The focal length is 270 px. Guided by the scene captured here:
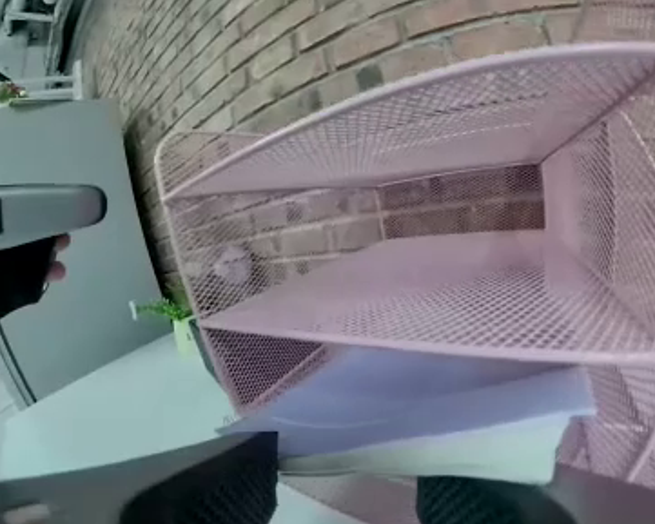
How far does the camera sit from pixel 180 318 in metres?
0.506

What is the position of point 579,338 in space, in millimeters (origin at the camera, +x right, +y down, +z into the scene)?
(77, 21, 62)

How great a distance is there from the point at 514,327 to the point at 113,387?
0.640 meters

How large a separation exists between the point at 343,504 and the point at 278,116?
56.7 cm

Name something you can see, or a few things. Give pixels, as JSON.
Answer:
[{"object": "pink mesh desk organizer", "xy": [454, 291]}, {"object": "lavender notebook", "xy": [436, 399]}]

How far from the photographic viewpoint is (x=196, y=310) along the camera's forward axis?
0.167 m

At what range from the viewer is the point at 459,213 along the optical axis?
349 millimetres

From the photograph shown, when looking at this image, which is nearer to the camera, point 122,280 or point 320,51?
point 320,51

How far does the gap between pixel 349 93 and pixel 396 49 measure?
0.311 feet

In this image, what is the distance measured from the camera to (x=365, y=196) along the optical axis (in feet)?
1.414

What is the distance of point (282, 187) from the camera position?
227mm

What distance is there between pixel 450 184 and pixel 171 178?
32.6 centimetres

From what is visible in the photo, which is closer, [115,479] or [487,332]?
[115,479]

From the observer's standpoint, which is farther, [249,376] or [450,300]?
[249,376]

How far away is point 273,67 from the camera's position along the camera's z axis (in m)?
0.465

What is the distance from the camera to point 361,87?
0.386 m

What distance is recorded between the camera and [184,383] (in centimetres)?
39.6

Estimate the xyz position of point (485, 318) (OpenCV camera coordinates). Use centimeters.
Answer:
(5.9, 2.0, 9.2)
